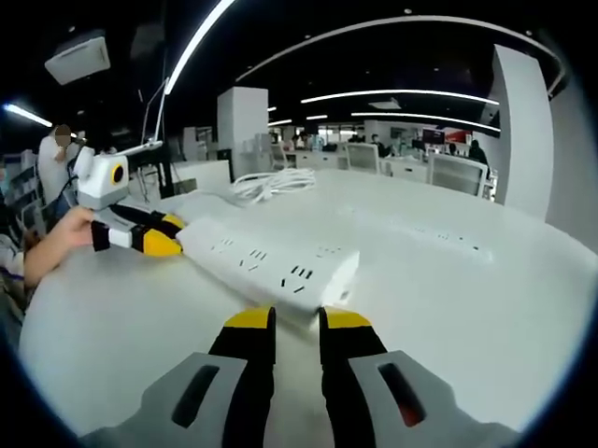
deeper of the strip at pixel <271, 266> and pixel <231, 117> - pixel <231, 117>
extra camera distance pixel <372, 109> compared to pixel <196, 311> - 4.18 meters
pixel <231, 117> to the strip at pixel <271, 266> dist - 4.79 meters
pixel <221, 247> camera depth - 0.20 meters
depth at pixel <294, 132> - 5.01 meters
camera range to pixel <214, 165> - 1.98 meters
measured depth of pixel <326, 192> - 0.51 meters
